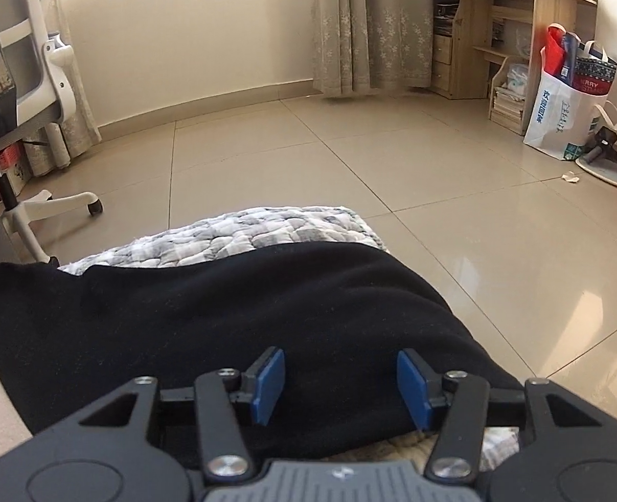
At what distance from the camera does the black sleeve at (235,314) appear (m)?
0.191
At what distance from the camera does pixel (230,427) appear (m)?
0.070
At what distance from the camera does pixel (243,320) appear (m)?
0.188
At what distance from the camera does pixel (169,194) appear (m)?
1.233
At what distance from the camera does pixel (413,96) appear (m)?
1.973
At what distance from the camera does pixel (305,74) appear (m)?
2.007
